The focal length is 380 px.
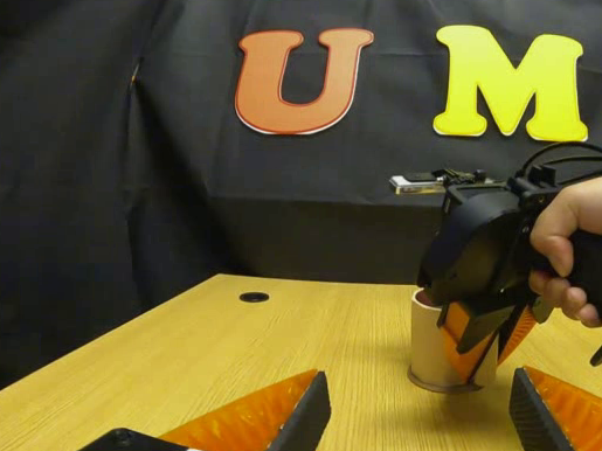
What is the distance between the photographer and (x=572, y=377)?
0.27 m

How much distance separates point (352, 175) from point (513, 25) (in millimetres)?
542

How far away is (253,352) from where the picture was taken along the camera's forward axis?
397 mm

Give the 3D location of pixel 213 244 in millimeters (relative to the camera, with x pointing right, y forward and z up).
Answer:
(-189, 784, -45)

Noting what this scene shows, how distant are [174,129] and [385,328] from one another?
61.1 centimetres

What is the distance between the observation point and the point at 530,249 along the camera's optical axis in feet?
0.68

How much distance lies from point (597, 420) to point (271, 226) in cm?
68.9

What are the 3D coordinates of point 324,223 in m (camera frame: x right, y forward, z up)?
(0.045, 0.724, 0.004)

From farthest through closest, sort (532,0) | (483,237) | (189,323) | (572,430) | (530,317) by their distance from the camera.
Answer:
(532,0)
(189,323)
(530,317)
(483,237)
(572,430)

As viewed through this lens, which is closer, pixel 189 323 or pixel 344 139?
pixel 189 323

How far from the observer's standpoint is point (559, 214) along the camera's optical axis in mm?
177

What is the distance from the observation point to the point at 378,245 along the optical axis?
0.70 m

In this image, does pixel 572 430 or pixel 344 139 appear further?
pixel 344 139

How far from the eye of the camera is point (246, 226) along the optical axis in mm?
758

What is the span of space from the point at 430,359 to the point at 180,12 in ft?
3.09

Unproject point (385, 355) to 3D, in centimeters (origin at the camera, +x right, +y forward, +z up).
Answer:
(8.5, 38.1, -16.3)

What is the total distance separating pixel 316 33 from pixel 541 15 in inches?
20.91

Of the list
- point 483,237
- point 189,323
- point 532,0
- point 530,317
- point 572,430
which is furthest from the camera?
point 532,0

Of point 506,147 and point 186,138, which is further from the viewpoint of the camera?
point 186,138

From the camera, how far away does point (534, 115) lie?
0.62 m

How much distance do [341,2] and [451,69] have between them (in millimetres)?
322

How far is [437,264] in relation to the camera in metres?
0.22

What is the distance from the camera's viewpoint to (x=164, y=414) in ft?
0.87
